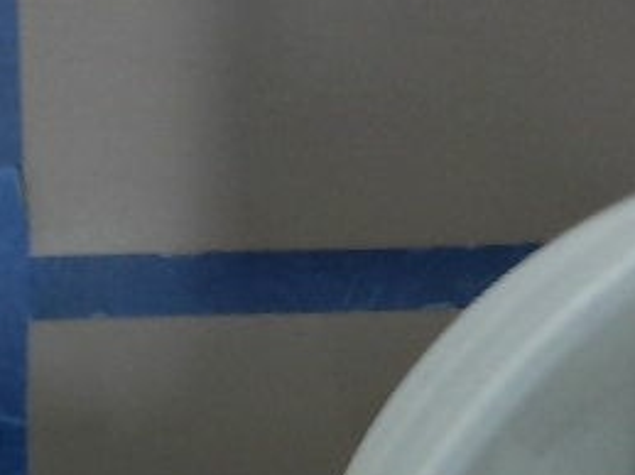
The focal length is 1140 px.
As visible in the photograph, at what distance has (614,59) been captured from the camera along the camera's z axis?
0.612 feet

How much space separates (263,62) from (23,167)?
4.1cm

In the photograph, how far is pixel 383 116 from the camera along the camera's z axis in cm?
18.1

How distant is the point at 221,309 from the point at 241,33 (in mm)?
43

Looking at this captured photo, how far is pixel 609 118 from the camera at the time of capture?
0.613 ft

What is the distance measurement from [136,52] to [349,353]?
0.190 feet

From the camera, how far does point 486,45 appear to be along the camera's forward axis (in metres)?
0.183

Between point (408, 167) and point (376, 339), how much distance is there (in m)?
0.028

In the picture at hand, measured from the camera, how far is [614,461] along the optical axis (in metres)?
0.183

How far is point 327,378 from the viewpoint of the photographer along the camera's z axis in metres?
0.181

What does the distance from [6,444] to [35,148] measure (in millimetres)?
47

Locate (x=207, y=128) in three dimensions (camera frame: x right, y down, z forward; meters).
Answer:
(-0.017, -0.017, 0.176)

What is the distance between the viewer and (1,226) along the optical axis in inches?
6.76

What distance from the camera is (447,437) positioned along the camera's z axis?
6.01 inches

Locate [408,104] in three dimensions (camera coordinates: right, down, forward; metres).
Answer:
(0.014, -0.021, 0.181)

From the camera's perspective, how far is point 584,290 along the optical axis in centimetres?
17.1

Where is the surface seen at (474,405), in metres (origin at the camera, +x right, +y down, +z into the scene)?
(0.021, 0.023, 0.156)
